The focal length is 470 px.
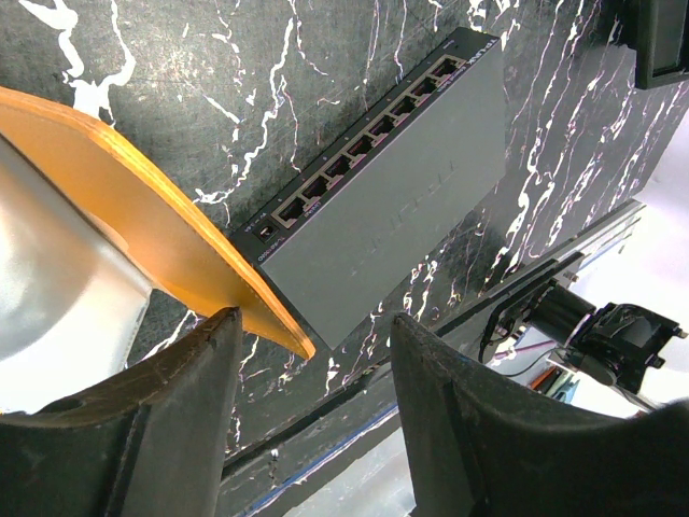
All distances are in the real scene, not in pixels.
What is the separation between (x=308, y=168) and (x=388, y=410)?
1.057 ft

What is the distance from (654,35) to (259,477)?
42.9 centimetres

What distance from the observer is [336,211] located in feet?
0.69

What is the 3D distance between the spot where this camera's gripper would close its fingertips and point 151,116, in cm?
8.8

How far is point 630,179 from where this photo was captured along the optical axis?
0.62 meters

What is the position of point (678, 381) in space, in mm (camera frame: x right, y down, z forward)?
(332, 123, 474)

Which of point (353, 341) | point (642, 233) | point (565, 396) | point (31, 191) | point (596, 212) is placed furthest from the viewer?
point (565, 396)

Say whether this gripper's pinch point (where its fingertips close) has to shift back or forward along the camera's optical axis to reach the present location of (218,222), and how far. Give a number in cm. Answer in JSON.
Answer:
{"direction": "forward", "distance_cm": 5.1}

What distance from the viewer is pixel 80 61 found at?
0.13m

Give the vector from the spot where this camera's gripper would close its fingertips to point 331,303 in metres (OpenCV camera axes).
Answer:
(0.003, 0.004, 0.095)

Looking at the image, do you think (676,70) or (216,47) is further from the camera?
(676,70)

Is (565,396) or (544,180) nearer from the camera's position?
(544,180)

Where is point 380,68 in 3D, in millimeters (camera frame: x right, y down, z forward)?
(16, -88, 217)

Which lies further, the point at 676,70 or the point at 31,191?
the point at 676,70

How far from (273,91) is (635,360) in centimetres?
47.9

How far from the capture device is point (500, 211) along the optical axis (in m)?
0.39

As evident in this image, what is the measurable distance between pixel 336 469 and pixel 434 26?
0.40m

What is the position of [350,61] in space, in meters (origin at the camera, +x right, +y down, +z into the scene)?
(0.002, -0.086, 0.203)

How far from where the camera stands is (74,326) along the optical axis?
156 mm

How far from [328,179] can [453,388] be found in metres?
0.14

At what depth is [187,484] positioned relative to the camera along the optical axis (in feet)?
0.29

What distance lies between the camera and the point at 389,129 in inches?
8.75

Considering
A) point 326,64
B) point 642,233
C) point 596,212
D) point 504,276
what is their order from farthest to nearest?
point 642,233 > point 596,212 > point 504,276 > point 326,64

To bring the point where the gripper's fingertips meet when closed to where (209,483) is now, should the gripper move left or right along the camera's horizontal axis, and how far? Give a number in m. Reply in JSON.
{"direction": "left", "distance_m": 0.022}

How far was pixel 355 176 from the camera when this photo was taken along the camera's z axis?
208 millimetres

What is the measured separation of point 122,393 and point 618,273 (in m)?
0.88

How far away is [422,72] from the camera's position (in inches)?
9.01
